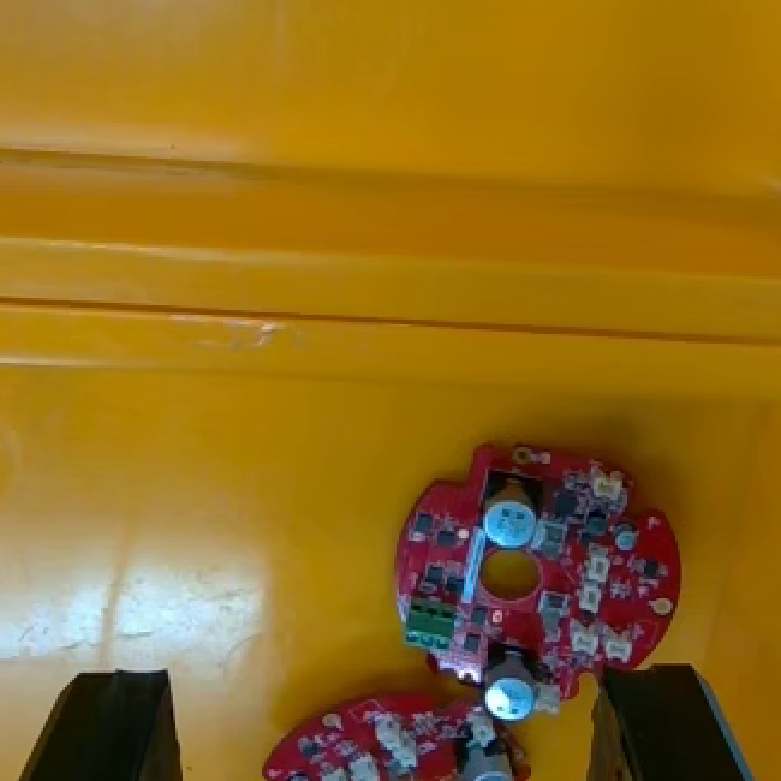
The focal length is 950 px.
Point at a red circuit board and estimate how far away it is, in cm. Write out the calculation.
Location: (582, 520)
Edge pixels: (404, 527), (671, 616)
Apparent size = sqrt((671 - 404)^2 + (616 - 527)^2) = 281 px
Real size ≈ 9.1 cm
Depth = focal length * real size / apparent size = 950 * 9.1 / 281 = 30.8 cm
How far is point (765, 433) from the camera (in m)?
0.297
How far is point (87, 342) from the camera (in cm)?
21.5
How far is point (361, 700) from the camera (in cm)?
31.5
